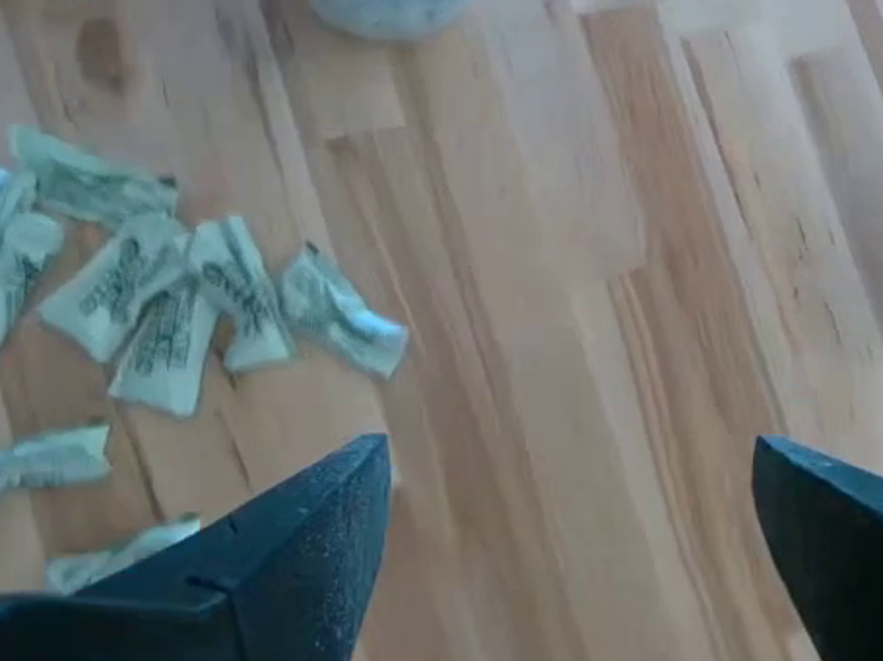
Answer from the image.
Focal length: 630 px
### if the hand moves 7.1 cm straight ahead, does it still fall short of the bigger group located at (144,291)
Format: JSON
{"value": true}

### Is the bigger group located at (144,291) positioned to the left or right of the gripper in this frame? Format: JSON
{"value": "left"}

